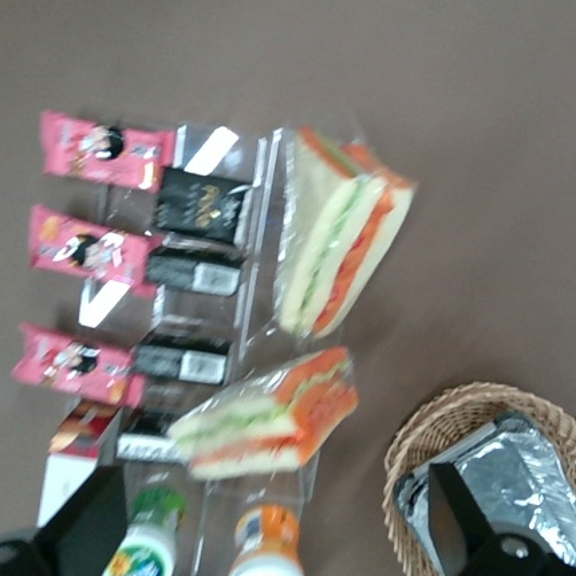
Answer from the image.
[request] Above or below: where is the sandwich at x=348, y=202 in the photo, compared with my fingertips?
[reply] above
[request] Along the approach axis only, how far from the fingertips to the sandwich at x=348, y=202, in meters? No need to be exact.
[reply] 0.14m
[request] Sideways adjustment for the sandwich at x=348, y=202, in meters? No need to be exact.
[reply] right 0.03m
